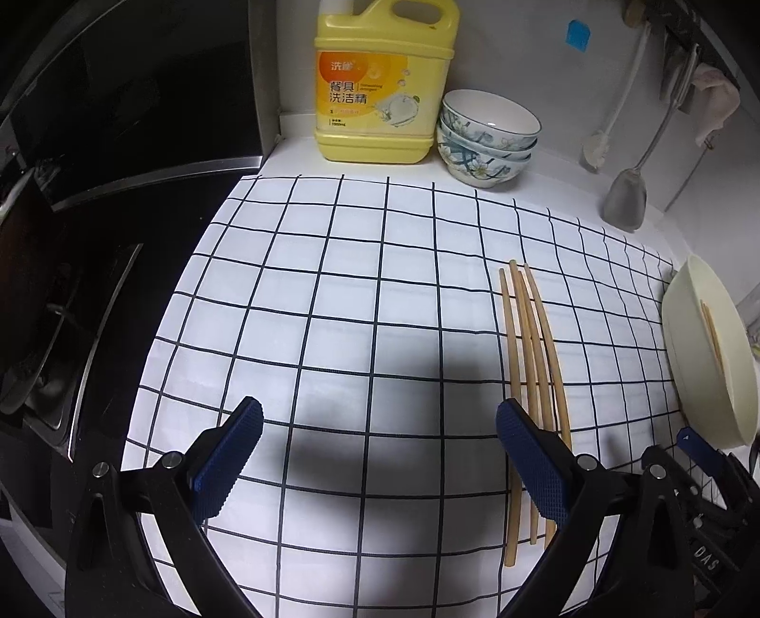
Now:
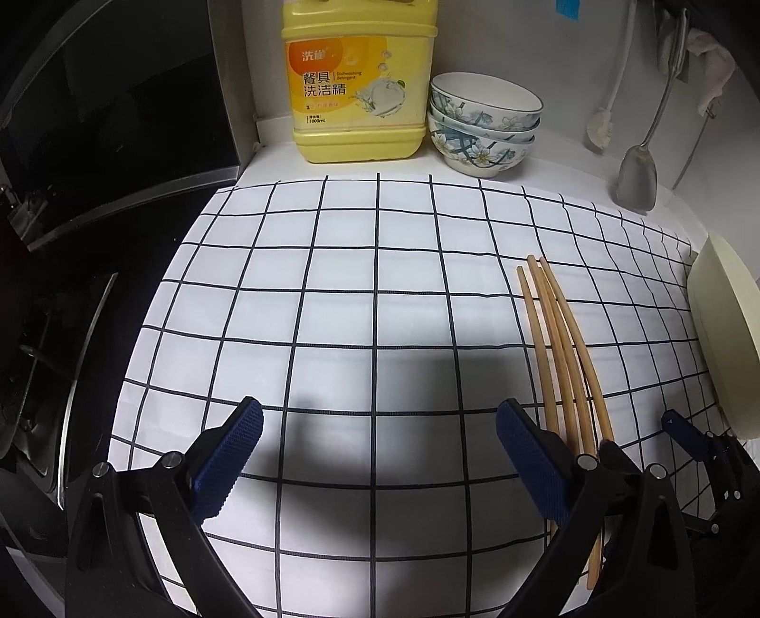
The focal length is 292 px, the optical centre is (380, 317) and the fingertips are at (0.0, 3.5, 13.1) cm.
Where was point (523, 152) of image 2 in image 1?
[517, 169]
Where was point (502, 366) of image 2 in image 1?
[477, 348]
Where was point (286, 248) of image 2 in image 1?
[305, 235]
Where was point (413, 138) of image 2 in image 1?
[421, 146]
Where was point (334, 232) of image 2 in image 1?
[347, 226]
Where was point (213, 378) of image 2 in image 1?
[238, 340]
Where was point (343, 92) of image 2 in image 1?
[364, 102]
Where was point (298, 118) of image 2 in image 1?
[321, 120]
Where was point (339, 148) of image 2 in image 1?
[355, 149]
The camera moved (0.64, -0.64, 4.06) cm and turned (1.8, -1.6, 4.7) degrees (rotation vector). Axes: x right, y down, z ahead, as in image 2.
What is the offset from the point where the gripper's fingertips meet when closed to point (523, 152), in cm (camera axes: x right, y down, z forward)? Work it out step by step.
Match in image 1: (517, 169)
Lens distortion: too large to triangulate
Estimated depth ≈ 23.2 cm
Right of the camera ≈ 14.3 cm
Down from the camera ≈ -16.5 cm
Offset = (right, down, depth) - fingertips = (14.3, -16.5, 23.2) - (0.0, 3.5, 13.1) = (14.3, -20.0, 10.1) cm
Is that point where the fingertips would close? no
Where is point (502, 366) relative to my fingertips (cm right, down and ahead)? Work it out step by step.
Match in image 1: (477, 348)
Lens distortion: too large to triangulate
Estimated depth ≈ 16.2 cm
Right of the camera ≈ 7.3 cm
Down from the camera ≈ 2.9 cm
Offset = (right, down, depth) - fingertips = (7.3, 2.9, 16.2) - (0.0, 3.5, 13.1) = (7.3, -0.6, 3.1) cm
Is that point where the fingertips would close? no
